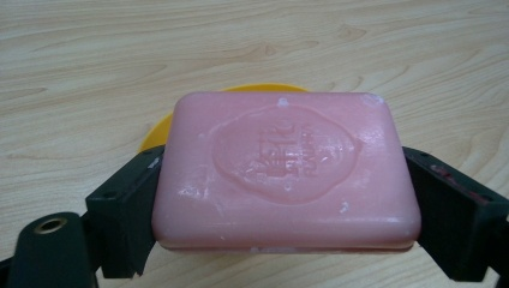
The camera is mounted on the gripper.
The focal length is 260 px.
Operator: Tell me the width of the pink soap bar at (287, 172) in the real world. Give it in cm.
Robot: 5.1 cm
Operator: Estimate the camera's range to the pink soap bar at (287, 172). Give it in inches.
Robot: 3.0 in
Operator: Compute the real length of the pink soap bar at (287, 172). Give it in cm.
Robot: 7.5 cm
